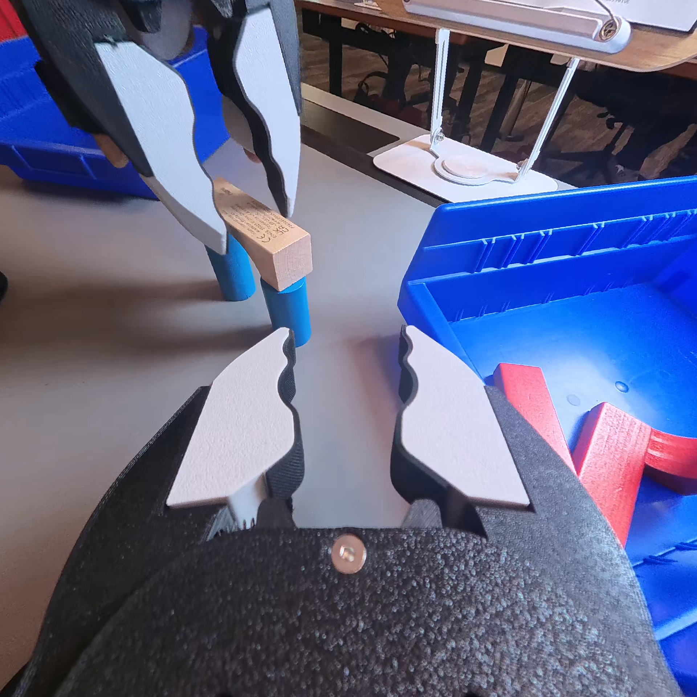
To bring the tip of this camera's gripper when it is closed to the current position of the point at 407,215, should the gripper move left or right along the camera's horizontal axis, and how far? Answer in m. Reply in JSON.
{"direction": "right", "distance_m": 0.071}

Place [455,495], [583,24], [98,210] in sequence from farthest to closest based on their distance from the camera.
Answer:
[98,210]
[583,24]
[455,495]

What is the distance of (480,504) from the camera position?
6.1 cm

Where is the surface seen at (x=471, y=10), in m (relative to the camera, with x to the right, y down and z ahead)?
(0.115, -0.314, 0.272)

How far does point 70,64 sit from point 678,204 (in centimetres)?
36.9

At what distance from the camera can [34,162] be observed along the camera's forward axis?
0.314 metres

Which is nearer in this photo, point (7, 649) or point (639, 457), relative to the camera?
point (7, 649)

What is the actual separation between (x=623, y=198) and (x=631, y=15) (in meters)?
0.154

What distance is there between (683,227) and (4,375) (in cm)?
54.0

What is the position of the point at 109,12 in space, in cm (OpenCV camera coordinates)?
(-7.9, -11.2, 9.7)

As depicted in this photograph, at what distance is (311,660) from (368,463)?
15.3cm

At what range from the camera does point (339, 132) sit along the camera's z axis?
483mm

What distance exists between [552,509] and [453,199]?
39.3cm

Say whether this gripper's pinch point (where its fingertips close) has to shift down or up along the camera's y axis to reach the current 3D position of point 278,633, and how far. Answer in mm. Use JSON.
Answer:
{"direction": "down", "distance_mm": 48}

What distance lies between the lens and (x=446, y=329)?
0.616 ft

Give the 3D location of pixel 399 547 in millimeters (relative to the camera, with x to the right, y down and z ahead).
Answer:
(9, 34, 50)

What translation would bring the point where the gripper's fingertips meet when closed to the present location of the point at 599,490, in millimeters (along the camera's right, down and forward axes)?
(144, 89, 23)

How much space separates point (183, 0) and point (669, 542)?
0.360m

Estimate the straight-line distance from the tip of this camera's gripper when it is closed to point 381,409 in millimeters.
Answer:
87

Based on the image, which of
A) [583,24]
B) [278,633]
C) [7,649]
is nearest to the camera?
[278,633]

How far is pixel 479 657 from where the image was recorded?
0.039 meters

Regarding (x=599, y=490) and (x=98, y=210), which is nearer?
(x=599, y=490)

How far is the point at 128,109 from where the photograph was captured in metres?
0.112

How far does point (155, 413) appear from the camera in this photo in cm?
20.0

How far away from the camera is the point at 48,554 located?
0.154 metres

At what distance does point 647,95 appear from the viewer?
1065mm
